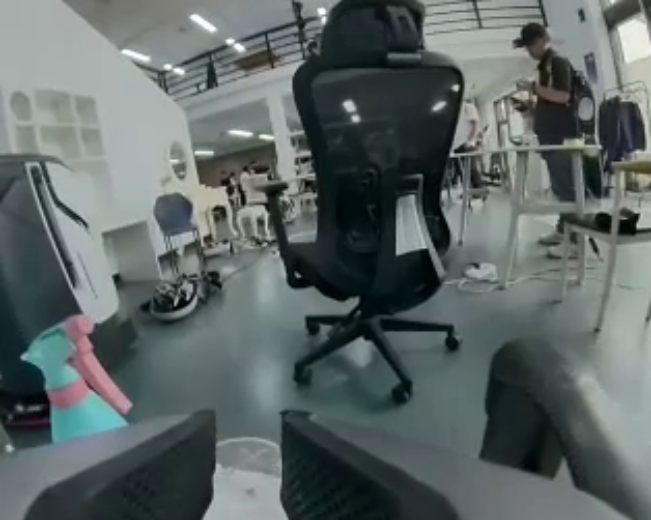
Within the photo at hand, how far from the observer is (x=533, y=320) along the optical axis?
1344 millimetres

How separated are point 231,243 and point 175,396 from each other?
2.540m

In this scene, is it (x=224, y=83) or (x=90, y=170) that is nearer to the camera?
(x=90, y=170)

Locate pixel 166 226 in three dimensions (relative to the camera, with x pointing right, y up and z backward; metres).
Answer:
(-1.621, 0.347, -2.925)

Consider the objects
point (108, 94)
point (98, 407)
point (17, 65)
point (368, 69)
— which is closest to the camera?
point (98, 407)

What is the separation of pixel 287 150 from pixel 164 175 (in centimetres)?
290.0

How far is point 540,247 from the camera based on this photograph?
7.408ft

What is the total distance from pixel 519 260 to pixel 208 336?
81.01 inches

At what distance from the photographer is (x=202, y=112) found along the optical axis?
568.2cm

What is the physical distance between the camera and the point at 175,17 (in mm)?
5059

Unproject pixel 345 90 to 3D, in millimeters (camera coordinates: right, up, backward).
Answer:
(59, 397, -692)

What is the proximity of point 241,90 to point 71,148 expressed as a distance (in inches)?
164.78

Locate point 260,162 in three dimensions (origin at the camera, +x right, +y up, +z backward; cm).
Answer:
(-153.7, 239.6, -731.2)

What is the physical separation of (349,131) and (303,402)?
851mm

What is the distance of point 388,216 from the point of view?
0.850 m

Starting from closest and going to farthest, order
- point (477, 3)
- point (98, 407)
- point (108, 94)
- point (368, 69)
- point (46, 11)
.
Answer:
point (98, 407) < point (368, 69) < point (46, 11) < point (108, 94) < point (477, 3)

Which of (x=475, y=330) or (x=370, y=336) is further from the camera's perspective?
(x=475, y=330)

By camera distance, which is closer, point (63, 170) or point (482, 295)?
point (63, 170)

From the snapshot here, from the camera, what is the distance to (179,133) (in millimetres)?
3891

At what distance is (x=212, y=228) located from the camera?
448.0cm

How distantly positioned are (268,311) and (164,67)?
21.976ft

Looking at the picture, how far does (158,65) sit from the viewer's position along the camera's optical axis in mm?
5516

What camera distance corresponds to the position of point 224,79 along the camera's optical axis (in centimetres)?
576.9
